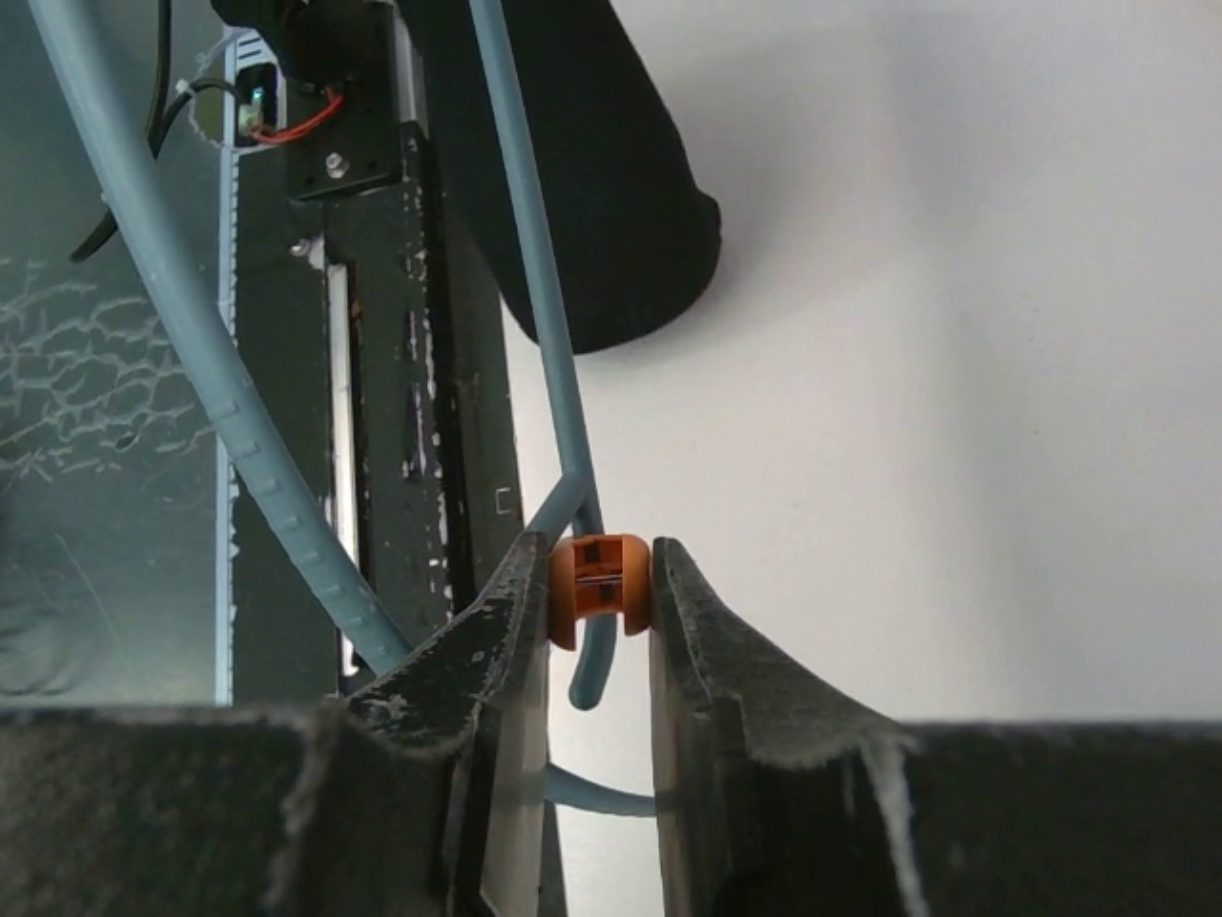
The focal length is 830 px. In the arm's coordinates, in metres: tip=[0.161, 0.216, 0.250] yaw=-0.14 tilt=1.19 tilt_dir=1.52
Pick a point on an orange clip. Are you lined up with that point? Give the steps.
Orange clip: at (604, 562)
Where the gripper would land, going straight down: (604, 552)
Gap right in the image ≈ 0.003 m
Gap up in the image ≈ -0.005 m
Image right, in the arm's axes = (cos(yaw), sin(yaw)) = (cos(-0.14), sin(-0.14)) = (0.990, -0.140)
Image up, in the arm's axes = (-sin(yaw), cos(yaw)) = (0.140, 0.990)
Move = gap right · image right + gap up · image up = 0.003 · (0.990, -0.140) + (-0.005) · (0.140, 0.990) = (0.002, -0.005) m
Goal = tip + move = (0.161, 0.216) + (0.002, -0.005) = (0.163, 0.211) m
Distance to move = √(0.002² + (-0.005)²) = 0.005 m
Lined up (within 0.02 m)? 0.005 < 0.02, so yes
